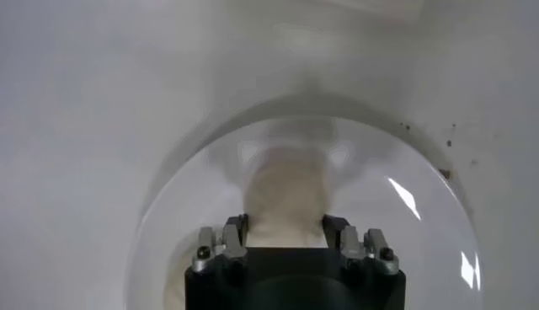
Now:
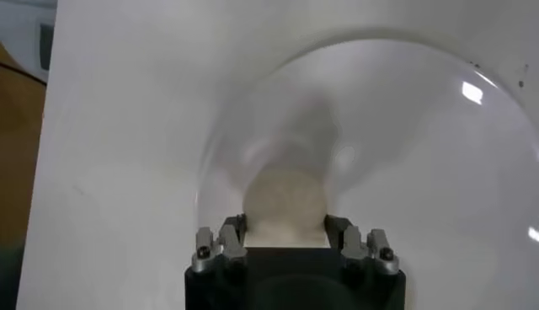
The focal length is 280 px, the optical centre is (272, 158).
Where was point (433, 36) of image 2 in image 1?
[364, 98]
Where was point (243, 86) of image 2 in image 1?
[174, 156]
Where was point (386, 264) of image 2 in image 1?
on the gripper
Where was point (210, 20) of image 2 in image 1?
[135, 88]
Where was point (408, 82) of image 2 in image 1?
[337, 152]
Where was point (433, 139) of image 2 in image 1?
[365, 203]
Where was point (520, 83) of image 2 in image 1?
[448, 143]
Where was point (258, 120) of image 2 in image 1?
[186, 198]
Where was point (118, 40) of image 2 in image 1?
[36, 113]
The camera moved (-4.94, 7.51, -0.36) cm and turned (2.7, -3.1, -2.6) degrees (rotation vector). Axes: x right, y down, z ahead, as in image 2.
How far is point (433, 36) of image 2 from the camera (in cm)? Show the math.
Same point in image 1: (364, 98)
Lens distortion: small
Corrected for the turn = (364, 98) rotated by (-2.7, 3.1, 2.6) degrees = (383, 115)
Shift in y = 115 - 36 = 79 px
Pixels from centre = 115 - 158 = -43 px
Depth = (focal length · move down - pixels from centre · move ahead) / shift = (280 · 7.51 - (-43) · (-0.36)) / 79 = (2102.8 - 15.48) / 79 = 2087.32 / 79 = 26.4 cm
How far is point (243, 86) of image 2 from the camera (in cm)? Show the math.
Same point in image 1: (174, 156)
Lens distortion: small
Corrected for the turn = (174, 156) rotated by (-2.7, 3.1, 2.6) degrees = (191, 165)
Shift in y = 165 - 86 = 79 px
Pixels from centre = 165 - 158 = 7 px
Depth = (focal length · move down - pixels from centre · move ahead) / shift = (280 · 7.51 - 7 · (-0.36)) / 79 = (2102.8 - (-2.52)) / 79 = 2105.32 / 79 = 26.6 cm
